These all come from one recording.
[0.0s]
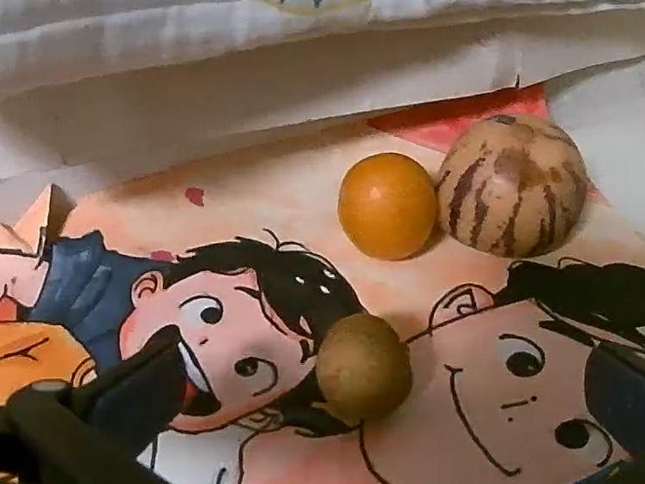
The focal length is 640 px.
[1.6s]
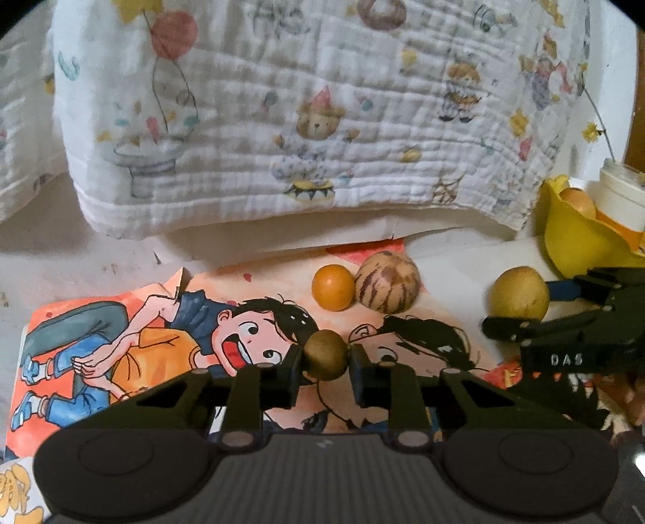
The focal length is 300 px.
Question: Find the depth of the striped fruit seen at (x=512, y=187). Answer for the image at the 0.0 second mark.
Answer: Measured from the camera, the striped fruit seen at (x=512, y=187) is 0.20 m away.

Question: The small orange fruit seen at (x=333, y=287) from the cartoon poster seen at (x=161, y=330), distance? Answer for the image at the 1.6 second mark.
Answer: The vector from the small orange fruit seen at (x=333, y=287) to the cartoon poster seen at (x=161, y=330) has a length of 0.13 m.

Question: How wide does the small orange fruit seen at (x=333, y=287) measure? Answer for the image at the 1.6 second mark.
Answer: The small orange fruit seen at (x=333, y=287) measures 0.03 m across.

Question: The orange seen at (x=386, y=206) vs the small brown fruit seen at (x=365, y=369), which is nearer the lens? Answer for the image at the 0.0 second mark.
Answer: Of the orange seen at (x=386, y=206) and the small brown fruit seen at (x=365, y=369), the one in front from the camera's view is the small brown fruit.

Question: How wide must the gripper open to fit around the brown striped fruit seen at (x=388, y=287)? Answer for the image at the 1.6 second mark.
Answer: For the brown striped fruit seen at (x=388, y=287), the width is 0.05 m.

